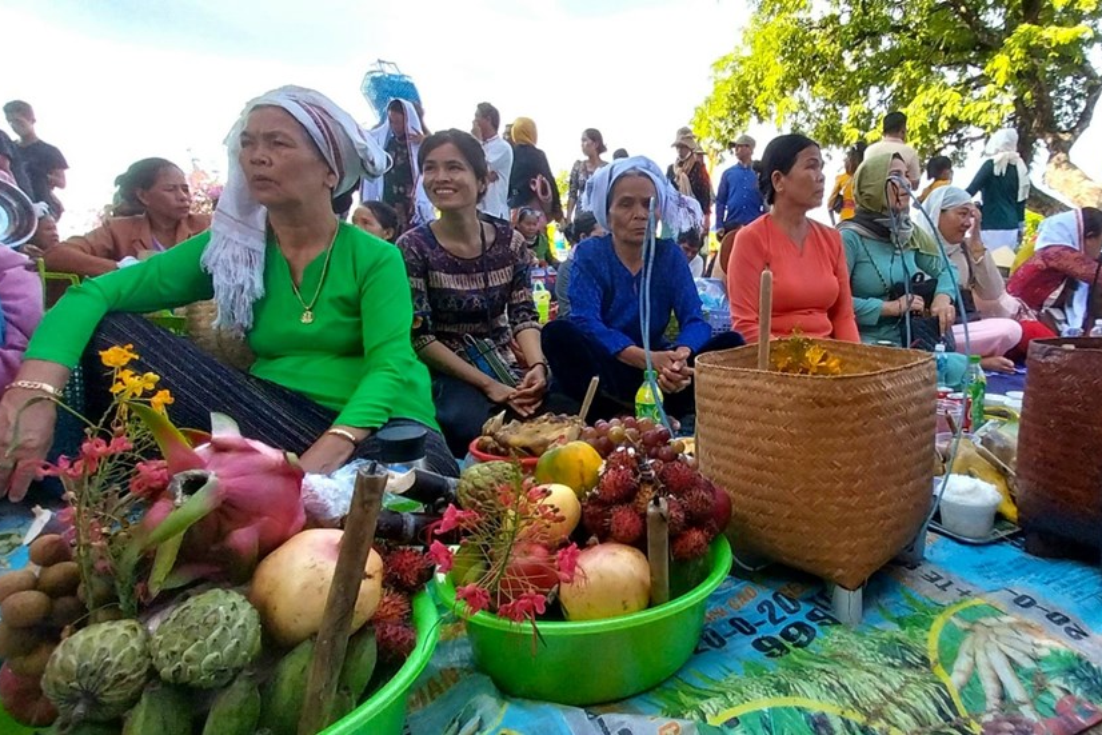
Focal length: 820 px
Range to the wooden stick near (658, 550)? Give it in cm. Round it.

It's roughly 87 cm from the lens.

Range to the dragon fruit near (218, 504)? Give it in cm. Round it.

It's roughly 66 cm from the lens.

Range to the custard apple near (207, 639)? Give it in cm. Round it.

It's roughly 61 cm from the lens.

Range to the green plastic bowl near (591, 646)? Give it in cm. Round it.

It's roughly 83 cm from the lens.

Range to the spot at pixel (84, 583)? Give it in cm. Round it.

It's roughly 64 cm from the lens.

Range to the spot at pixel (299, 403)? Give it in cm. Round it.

It's roughly 134 cm from the lens.

